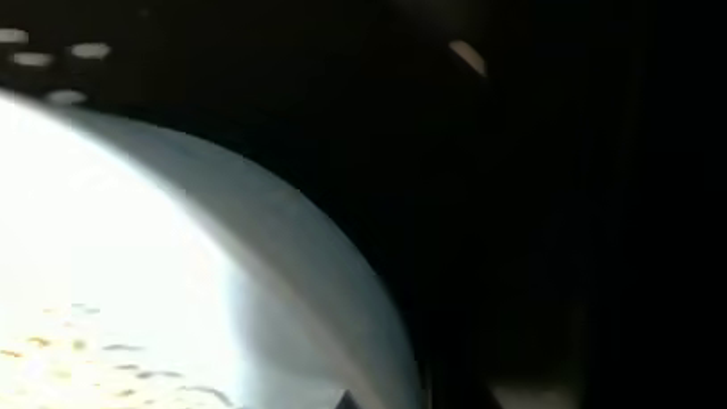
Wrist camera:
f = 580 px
Only counting the approach direction, the white bowl near x=58, y=258 is forward of the fingertip plane by 1.4 cm.
In image space, the end effector points at the white bowl near x=58, y=258 after moving up.
To reach the white bowl near x=58, y=258, the hand has to go left.
